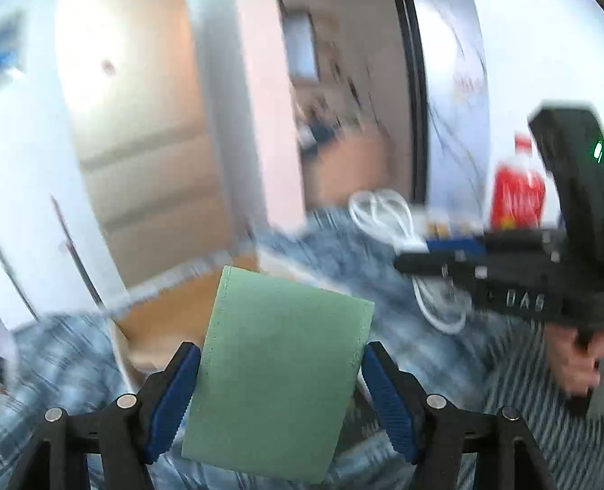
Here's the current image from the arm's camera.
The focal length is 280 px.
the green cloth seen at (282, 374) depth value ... 10.3 centimeters.
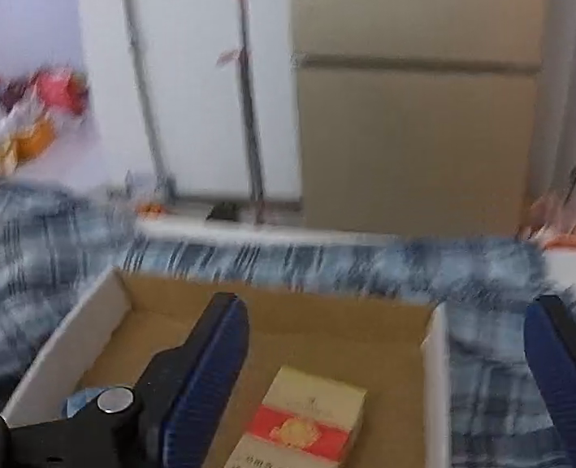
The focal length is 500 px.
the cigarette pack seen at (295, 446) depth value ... 25.3 centimeters.
